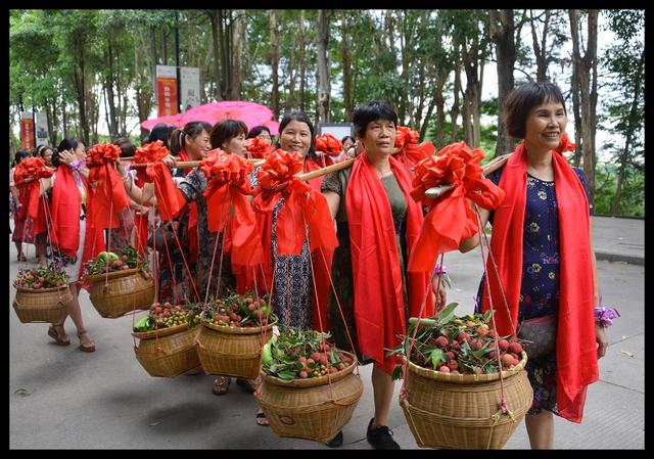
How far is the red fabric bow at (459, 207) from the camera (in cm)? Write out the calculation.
Edges: (480, 149), (409, 271)
Actual size ≈ 41.9 cm
Size in pixels = √((480 − 409)² + (271 − 149)²) = 141 px
Focal length ≈ 610 px
Depth = focal length × actual size / size in pixels = 610 × 41.9 / 141 = 181.3 cm
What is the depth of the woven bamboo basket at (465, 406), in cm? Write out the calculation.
Edges: (399, 400), (532, 400)
Actual size ≈ 36.8 cm
Size in pixels = 532 − 399 = 133 px
Depth = focal length × actual size / size in pixels = 610 × 36.8 / 133 = 168.8 cm
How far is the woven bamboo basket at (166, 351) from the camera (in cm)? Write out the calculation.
Edges: (133, 350), (197, 350)
Actual size ≈ 30.1 cm
Size in pixels = 197 − 133 = 64 px
Depth = focal length × actual size / size in pixels = 610 × 30.1 / 64 = 286.9 cm
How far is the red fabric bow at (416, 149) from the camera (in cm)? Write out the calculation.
Edges: (397, 127), (433, 154)
Actual size ≈ 23.5 cm
Size in pixels = √((433 − 397)² + (154 − 127)²) = 45 px
Depth = focal length × actual size / size in pixels = 610 × 23.5 / 45 = 318.6 cm
